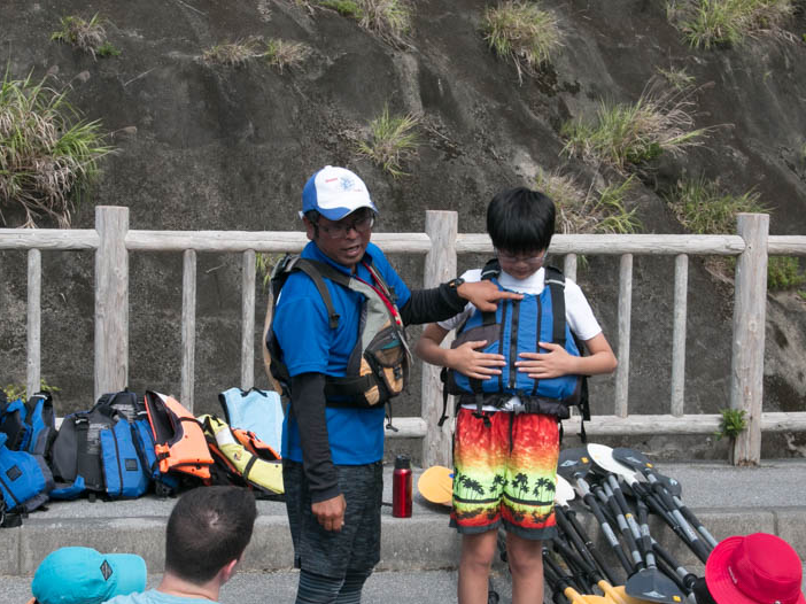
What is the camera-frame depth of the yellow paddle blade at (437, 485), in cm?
1243.7
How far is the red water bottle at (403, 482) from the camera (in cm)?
1190.6
